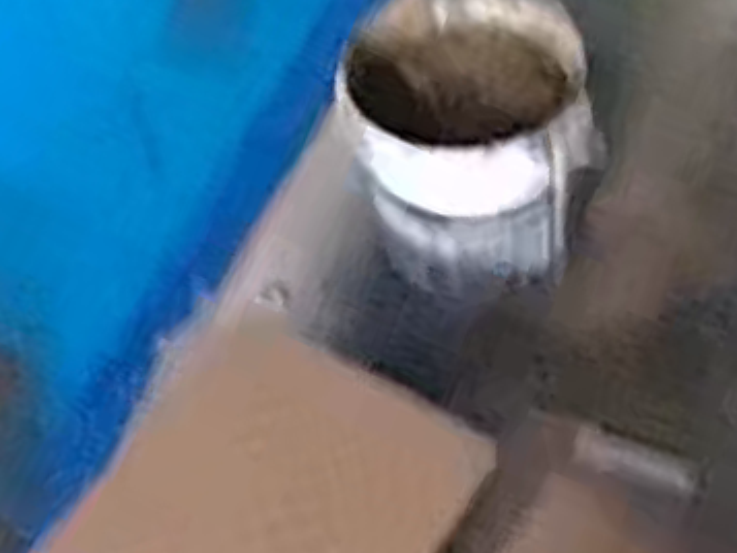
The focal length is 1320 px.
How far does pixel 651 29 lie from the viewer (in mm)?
2196

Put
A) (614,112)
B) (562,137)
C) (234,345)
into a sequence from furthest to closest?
(614,112) > (562,137) > (234,345)

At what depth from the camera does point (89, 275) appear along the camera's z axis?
1478 millimetres

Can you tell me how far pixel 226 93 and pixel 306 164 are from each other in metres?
0.237

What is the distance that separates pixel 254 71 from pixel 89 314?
38.0 centimetres

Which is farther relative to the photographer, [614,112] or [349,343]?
[614,112]

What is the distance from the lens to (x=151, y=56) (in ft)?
4.827

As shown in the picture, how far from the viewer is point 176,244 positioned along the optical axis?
1.625 metres

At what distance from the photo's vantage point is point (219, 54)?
159.2cm

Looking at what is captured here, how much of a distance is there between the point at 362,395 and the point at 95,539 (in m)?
0.272

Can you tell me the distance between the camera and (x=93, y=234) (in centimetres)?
146.8

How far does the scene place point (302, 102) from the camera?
1.854 meters

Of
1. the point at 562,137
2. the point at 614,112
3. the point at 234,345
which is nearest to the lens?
the point at 234,345

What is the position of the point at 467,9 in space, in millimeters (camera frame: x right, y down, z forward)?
(122, -332, 1612)

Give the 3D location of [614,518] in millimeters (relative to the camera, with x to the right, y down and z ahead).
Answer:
(227, 222, 1229)

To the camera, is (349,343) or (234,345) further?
(349,343)

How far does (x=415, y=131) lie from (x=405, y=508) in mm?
489

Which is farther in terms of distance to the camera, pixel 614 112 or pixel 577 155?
pixel 614 112

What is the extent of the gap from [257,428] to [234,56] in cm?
53.4

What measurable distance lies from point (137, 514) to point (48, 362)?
275 mm

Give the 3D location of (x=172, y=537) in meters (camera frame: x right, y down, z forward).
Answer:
(-0.177, 0.236, 1.263)

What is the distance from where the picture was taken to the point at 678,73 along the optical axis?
2.135m

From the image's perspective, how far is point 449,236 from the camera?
1577mm
